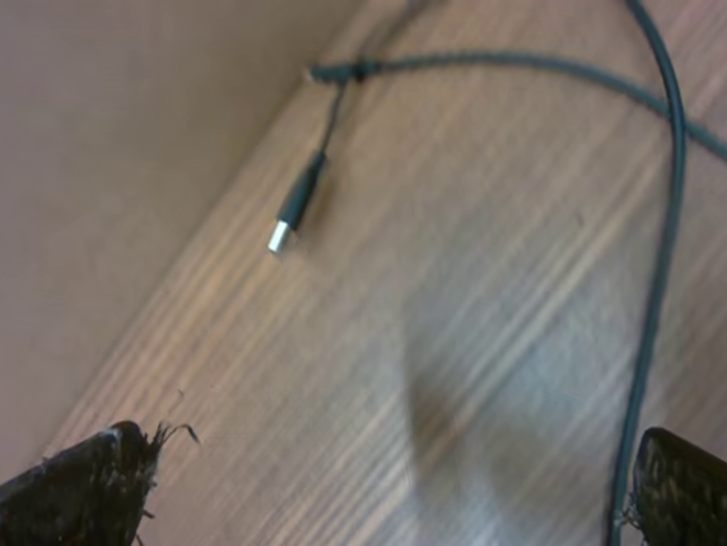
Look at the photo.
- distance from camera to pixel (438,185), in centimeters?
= 20.5
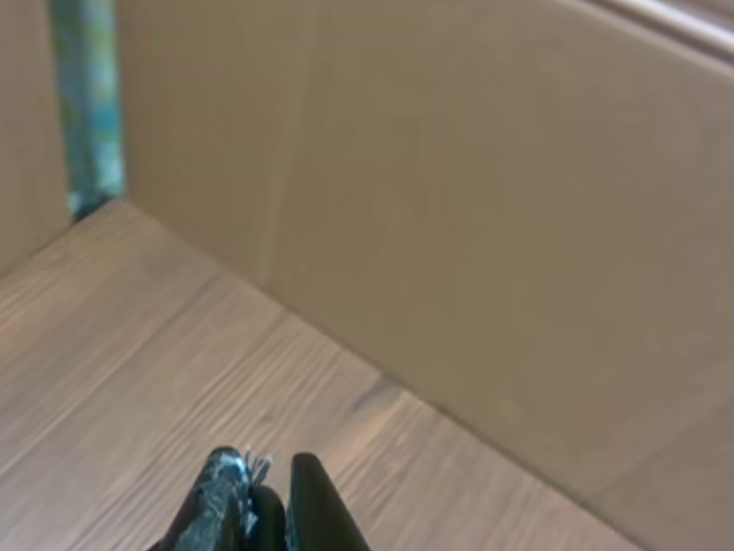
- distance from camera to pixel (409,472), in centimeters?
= 63.6
